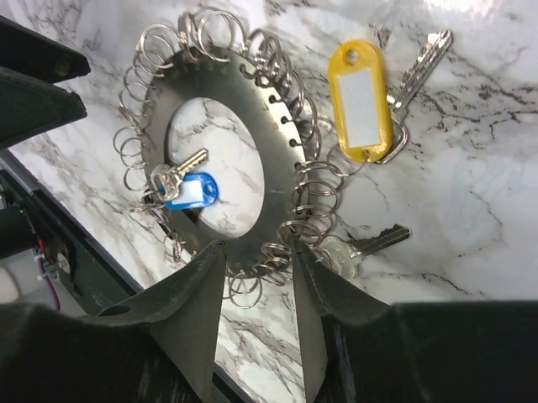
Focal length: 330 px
If you cropped rows off the top of the photo one at a time, which of the silver key at (342, 255) or the blue tag at (198, 188) would disappear first? Return JSON.
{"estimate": "the blue tag"}
If a box is put right beside the yellow tag at (363, 122) on its right-hand side in the picture, is it horizontally closer to the blue tag at (198, 188) than the yellow tag at (363, 122) is? Return JSON.
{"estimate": "no"}
The gripper is over the blue tag at (198, 188) and must go to the silver key at (342, 255). Which way across the image should it move, left or right? Return JSON.
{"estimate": "right"}
For which would a laser rangefinder at the camera measure a longer light flight time: the blue tag at (198, 188) or the yellow tag at (363, 122)? Return JSON.
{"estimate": "the blue tag"}
Towing the yellow tag at (363, 122) and the blue tag at (198, 188) away from the lens together, is the blue tag at (198, 188) the trailing one? Return JSON.
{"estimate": "no"}
